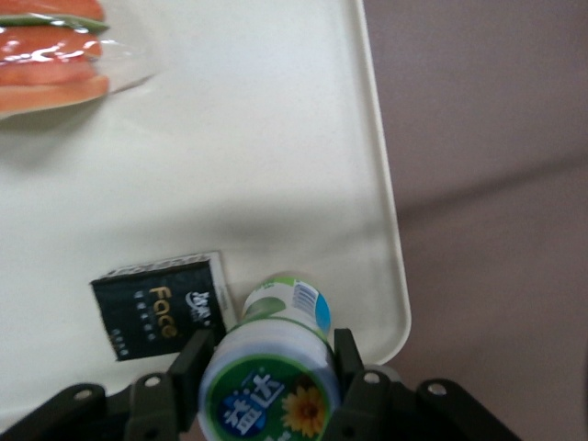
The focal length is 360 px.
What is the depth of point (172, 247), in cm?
22.4
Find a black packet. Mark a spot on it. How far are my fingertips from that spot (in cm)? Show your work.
Where the fingertips would meet: at (275, 342), depth: about 15.5 cm
Black packet: at (153, 303), depth: about 20.5 cm
Ahead = object depth - fingertip depth = 20.5 - 15.5 = 5.0 cm
Right of the fingertips: about -7.4 cm
Down from the fingertips: about -0.5 cm
Distance = sqrt(ahead^2 + right^2 + down^2) = sqrt(5.0^2 + (-7.4)^2 + (-0.5)^2) = 8.9 cm
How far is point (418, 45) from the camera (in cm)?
19.8
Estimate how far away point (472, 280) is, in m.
0.227
